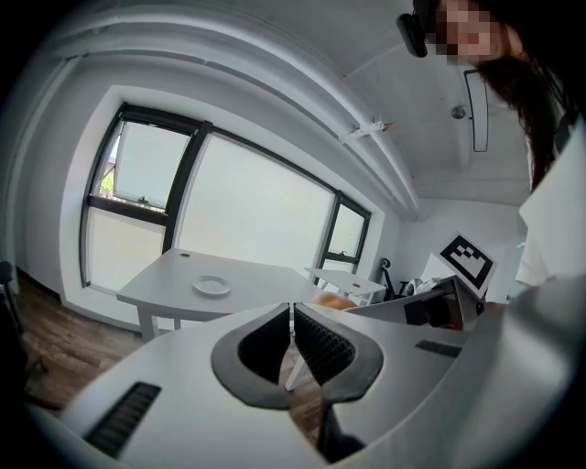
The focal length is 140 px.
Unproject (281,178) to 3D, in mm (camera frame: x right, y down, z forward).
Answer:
(-124, -598, 1402)

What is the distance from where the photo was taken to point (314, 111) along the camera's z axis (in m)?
0.832

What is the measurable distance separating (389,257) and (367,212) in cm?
106.4

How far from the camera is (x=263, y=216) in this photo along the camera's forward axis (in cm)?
136.9

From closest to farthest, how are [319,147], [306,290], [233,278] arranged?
[233,278], [306,290], [319,147]

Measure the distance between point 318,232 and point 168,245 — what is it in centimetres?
158.7

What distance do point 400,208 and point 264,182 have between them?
2.355m

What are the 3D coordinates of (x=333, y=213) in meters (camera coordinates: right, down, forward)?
(0.527, -0.267, 1.746)

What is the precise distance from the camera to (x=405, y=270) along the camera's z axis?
7.332 feet

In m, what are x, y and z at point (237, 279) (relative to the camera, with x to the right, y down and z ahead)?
(-0.270, 0.221, 0.627)

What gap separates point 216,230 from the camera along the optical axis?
1.161 m

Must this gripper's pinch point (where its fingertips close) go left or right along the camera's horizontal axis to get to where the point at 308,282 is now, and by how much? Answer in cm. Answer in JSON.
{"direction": "right", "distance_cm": 9.1}

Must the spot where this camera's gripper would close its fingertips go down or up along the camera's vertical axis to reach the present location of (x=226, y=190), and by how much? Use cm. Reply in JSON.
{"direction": "up", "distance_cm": 45.6}

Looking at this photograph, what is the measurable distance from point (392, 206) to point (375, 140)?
1627 mm

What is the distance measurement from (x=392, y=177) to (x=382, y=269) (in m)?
1.629

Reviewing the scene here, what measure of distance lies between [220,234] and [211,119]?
1010mm

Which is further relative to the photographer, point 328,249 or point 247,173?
point 328,249

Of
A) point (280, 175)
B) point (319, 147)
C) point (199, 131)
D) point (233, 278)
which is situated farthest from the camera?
point (280, 175)

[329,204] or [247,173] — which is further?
[329,204]

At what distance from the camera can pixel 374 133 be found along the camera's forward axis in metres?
0.862

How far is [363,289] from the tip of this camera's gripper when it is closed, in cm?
118.4

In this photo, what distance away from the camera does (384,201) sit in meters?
1.935

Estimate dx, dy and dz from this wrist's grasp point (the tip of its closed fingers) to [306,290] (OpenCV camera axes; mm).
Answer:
(65, 264, 630)

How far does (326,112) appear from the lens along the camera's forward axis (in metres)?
0.815

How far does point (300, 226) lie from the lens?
161.1 cm

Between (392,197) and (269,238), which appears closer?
(269,238)

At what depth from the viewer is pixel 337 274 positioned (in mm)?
1408
